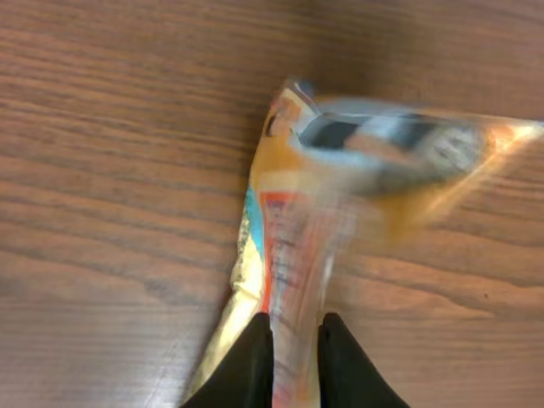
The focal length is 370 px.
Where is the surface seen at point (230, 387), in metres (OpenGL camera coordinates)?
(-0.007, -0.033, -0.066)

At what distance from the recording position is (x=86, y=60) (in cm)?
19.6

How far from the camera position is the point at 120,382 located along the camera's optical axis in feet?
0.633

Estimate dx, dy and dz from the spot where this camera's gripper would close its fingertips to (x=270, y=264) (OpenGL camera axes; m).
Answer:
(-0.005, 0.001, -0.108)

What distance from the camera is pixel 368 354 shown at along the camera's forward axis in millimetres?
209

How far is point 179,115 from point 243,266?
0.291 ft

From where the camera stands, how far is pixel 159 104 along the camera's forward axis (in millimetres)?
200

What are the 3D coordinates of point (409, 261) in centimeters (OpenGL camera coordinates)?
(8.2, -3.4, -21.4)

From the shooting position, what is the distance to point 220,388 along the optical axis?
6.4 centimetres

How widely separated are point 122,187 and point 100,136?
29 mm

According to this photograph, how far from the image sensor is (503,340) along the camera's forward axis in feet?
0.719

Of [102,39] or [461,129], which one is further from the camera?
[461,129]

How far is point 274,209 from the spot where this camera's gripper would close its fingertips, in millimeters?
114

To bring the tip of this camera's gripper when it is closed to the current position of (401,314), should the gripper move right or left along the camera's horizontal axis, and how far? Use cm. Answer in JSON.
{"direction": "right", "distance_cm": 7.2}

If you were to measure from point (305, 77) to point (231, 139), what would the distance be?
0.183 feet

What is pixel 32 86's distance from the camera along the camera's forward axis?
192 mm

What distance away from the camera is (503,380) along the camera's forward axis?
0.218m

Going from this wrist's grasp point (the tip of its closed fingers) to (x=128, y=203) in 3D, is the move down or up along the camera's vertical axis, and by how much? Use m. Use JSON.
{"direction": "up", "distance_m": 0.034}

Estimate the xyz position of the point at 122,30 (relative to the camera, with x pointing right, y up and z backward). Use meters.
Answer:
(-0.079, 0.092, -0.199)

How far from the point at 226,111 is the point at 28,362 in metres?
0.162

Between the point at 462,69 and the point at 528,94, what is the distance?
49mm

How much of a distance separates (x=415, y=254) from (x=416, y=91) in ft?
0.322

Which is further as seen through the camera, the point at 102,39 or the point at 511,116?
the point at 511,116

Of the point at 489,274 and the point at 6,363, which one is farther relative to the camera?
the point at 489,274

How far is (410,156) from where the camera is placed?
213 mm
